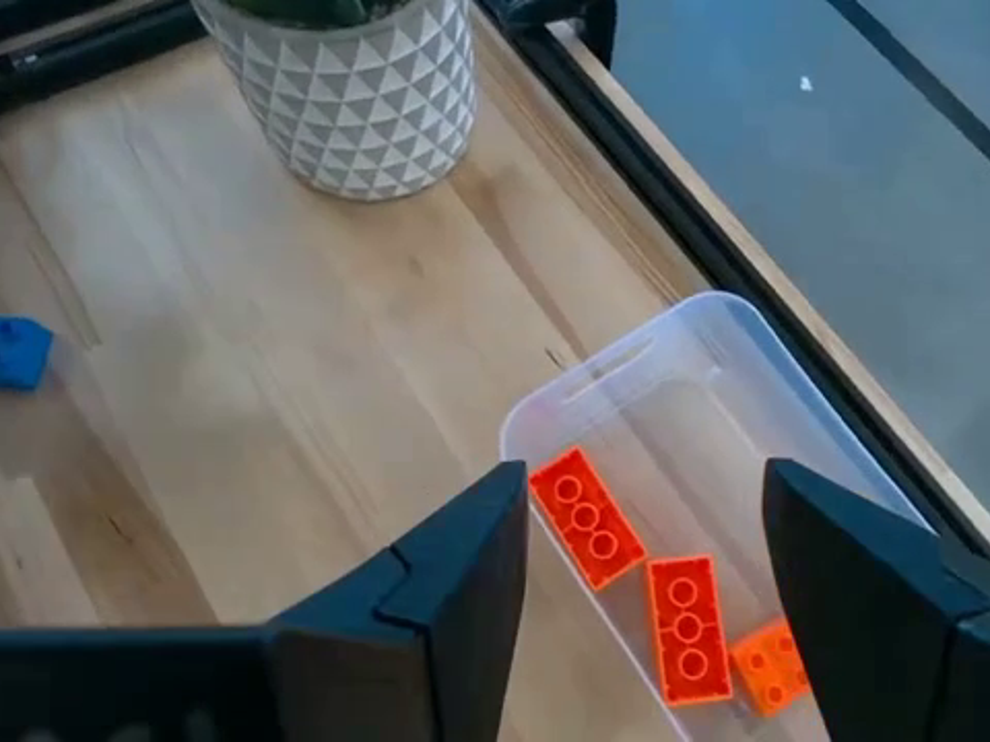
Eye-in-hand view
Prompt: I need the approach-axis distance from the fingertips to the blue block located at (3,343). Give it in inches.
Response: Roughly 8.9 in

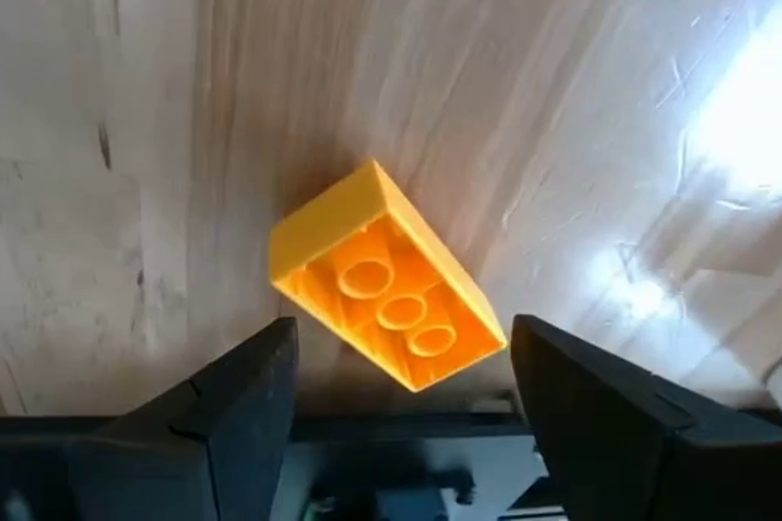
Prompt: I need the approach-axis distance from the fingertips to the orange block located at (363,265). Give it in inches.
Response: Roughly 0.3 in

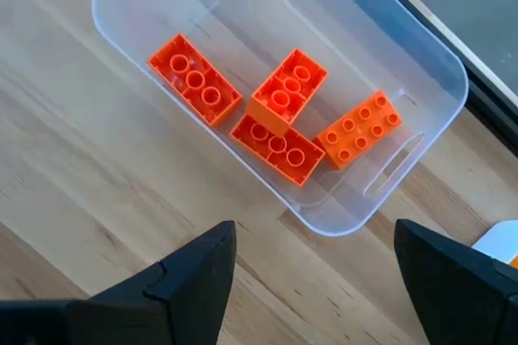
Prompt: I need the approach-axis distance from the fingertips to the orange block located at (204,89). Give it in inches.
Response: Roughly 5.7 in

